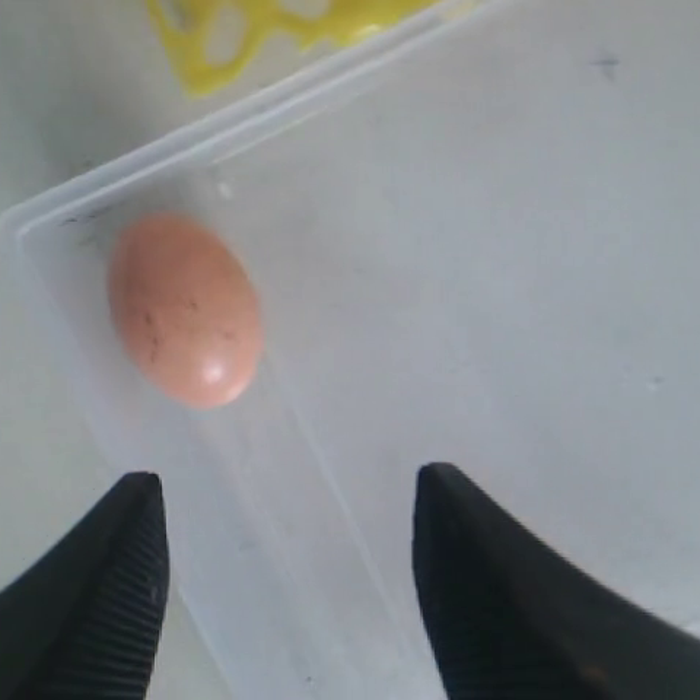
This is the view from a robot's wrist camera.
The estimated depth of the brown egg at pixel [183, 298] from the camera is 189 mm.
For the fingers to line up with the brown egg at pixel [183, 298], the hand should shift 26 mm to the left.
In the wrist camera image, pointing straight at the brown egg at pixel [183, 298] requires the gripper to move up.
